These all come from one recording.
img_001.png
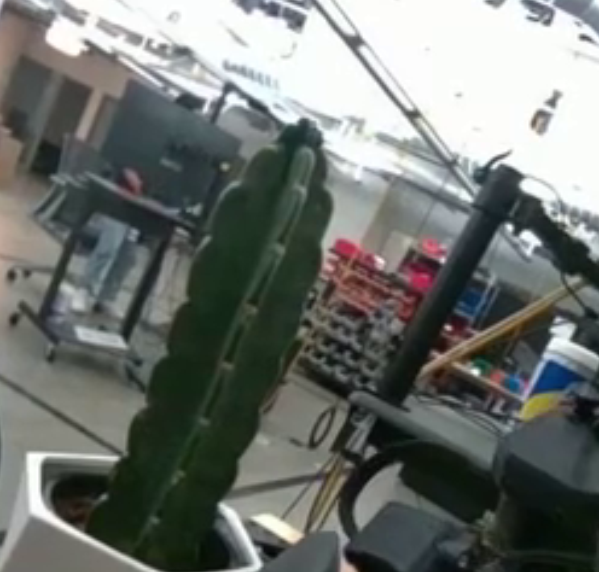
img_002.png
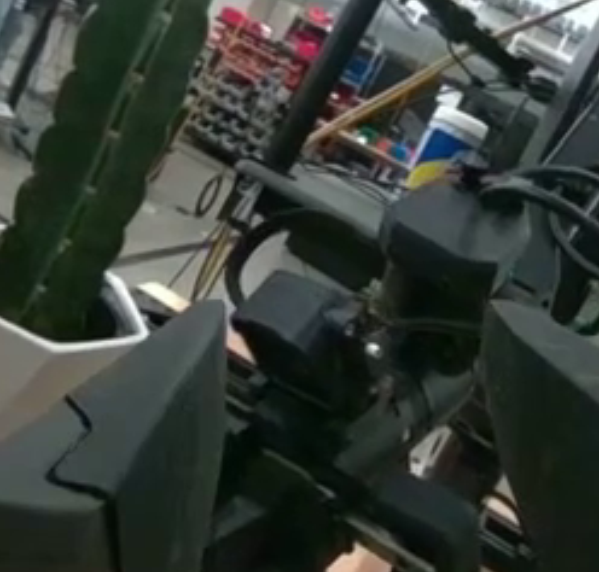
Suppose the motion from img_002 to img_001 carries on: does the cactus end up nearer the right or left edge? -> right
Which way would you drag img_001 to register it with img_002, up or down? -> up
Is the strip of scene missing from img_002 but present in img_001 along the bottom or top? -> top
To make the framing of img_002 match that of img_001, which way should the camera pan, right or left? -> left
